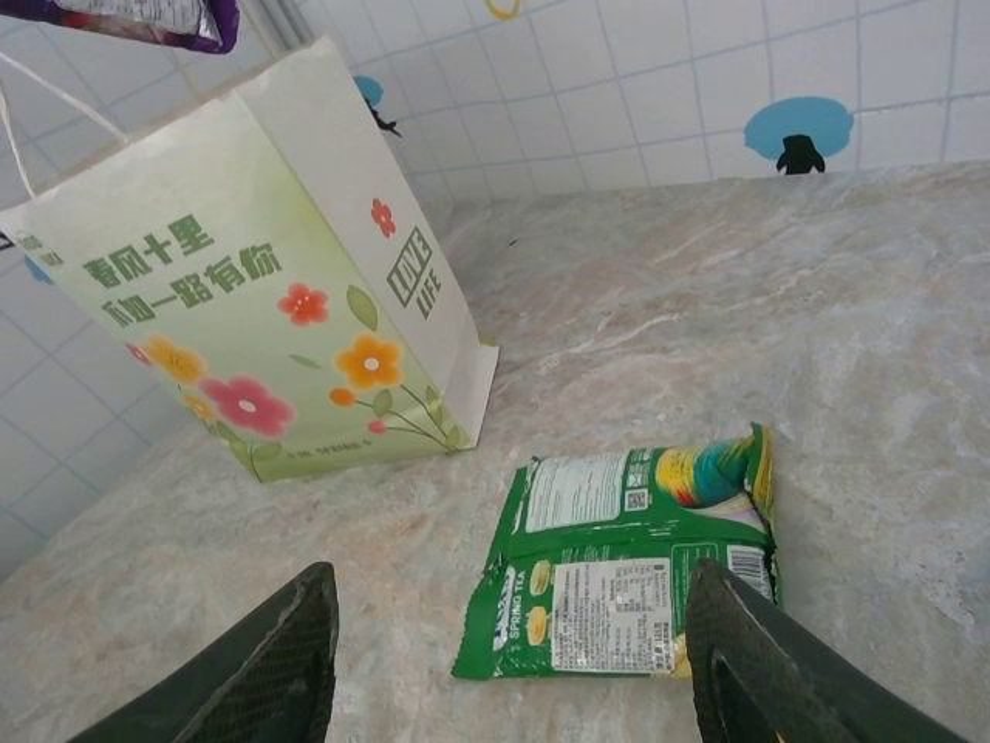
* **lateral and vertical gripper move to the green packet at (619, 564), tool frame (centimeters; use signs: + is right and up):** (+5, -14)
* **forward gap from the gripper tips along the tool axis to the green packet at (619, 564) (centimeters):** 15
